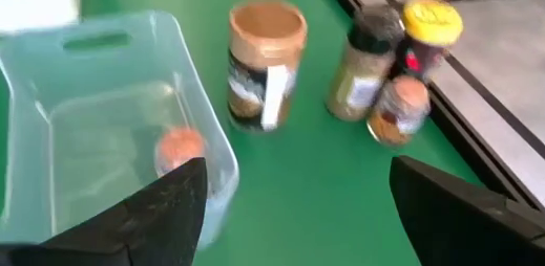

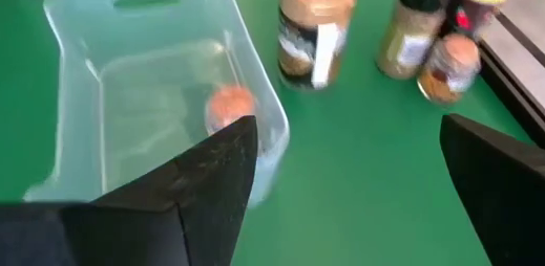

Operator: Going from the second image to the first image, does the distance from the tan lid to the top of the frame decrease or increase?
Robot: increase
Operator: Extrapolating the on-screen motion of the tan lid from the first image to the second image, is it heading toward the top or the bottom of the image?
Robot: the top
